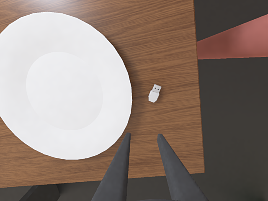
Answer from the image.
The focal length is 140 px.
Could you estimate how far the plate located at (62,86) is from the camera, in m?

0.247

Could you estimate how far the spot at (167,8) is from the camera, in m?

0.203

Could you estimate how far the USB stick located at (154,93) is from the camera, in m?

0.230

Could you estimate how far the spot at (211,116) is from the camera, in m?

1.039

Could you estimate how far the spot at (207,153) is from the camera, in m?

1.125

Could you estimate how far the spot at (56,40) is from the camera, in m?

0.221

